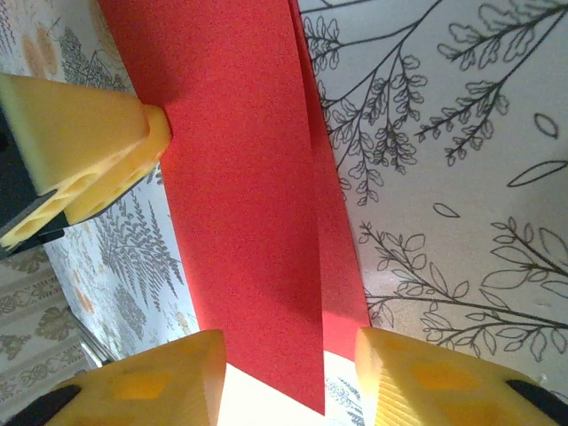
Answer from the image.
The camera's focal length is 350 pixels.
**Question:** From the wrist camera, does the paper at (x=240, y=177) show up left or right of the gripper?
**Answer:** Left

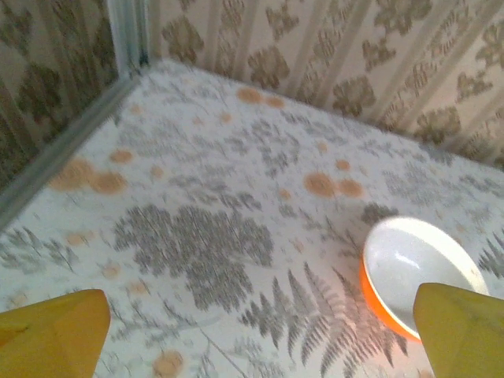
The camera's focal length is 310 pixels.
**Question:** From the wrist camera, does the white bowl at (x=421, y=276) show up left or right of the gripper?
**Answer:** Right

